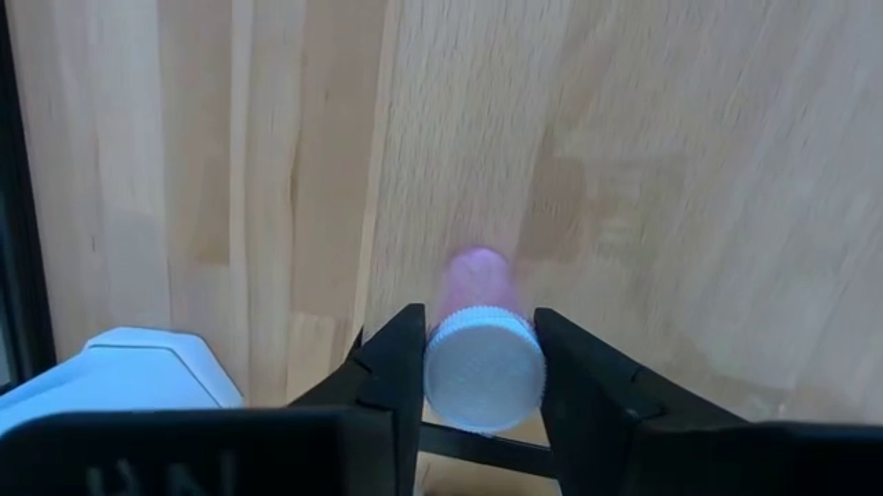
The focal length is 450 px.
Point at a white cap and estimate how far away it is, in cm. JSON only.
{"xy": [486, 360], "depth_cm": 9.0}
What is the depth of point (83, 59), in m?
0.283
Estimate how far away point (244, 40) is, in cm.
27.2
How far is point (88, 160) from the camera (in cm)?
30.4
